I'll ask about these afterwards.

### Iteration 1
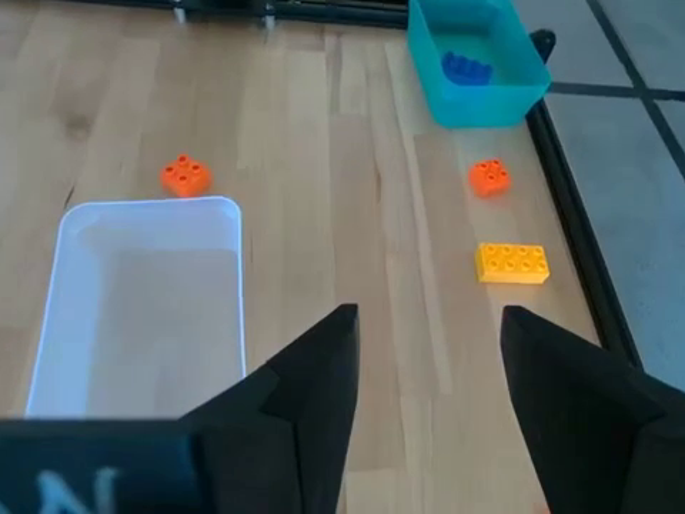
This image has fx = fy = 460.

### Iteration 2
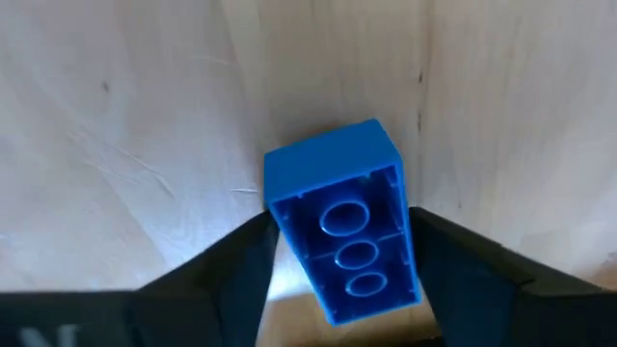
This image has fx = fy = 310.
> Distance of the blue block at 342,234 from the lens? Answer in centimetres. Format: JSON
{"value_cm": 8.4}
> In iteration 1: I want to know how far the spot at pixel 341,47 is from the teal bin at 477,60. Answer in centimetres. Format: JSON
{"value_cm": 17.6}
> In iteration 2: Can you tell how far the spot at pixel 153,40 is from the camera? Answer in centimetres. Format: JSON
{"value_cm": 7.1}
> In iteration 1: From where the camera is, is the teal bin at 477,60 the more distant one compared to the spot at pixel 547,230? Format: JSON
{"value": true}
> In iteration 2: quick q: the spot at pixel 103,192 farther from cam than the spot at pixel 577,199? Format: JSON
{"value": false}
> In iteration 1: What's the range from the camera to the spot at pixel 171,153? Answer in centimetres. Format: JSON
{"value_cm": 47.8}
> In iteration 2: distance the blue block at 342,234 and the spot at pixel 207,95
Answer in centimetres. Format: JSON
{"value_cm": 5.1}
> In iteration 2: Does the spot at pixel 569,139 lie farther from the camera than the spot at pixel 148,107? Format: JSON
{"value": true}
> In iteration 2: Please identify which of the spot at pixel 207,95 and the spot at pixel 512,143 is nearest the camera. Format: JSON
{"value": "spot at pixel 207,95"}
